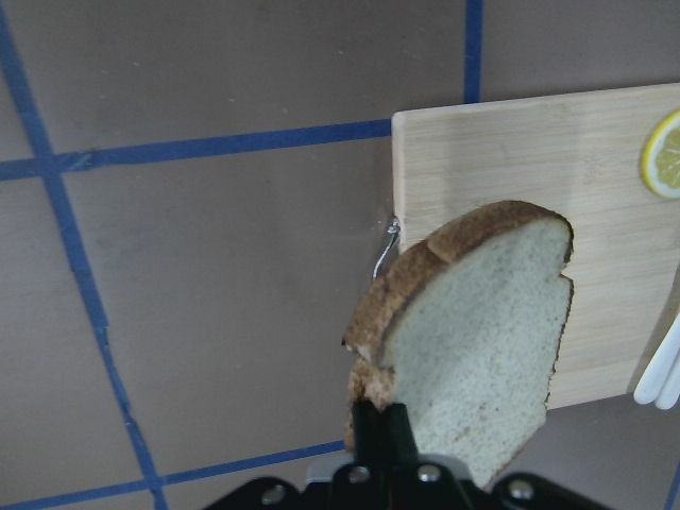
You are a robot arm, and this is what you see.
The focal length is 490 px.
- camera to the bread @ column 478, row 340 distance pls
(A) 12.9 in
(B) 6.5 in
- (B)
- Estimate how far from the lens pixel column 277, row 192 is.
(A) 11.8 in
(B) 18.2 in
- (A)
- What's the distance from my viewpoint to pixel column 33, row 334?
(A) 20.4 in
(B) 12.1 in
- (B)
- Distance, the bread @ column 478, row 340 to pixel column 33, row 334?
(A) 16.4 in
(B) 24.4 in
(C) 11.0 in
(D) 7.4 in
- (C)
